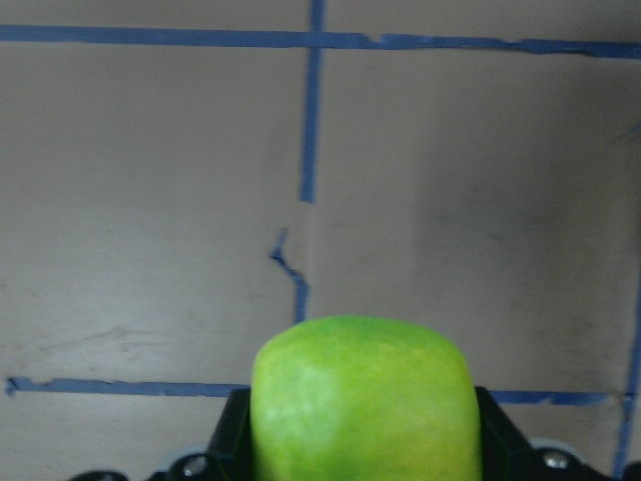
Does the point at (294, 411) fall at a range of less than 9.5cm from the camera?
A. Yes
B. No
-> B.
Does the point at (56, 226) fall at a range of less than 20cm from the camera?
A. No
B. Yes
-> A.
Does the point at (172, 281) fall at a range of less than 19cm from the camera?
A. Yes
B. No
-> B.
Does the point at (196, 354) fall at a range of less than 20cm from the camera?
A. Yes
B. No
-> B.
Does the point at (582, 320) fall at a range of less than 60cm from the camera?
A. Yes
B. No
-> A.
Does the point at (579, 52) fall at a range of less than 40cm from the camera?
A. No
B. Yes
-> B.
